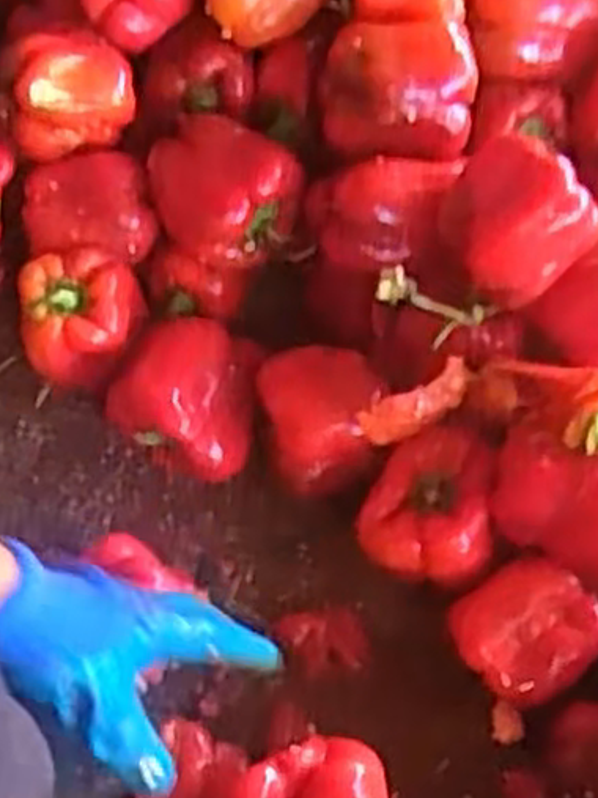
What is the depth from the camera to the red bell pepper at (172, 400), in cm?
78.2
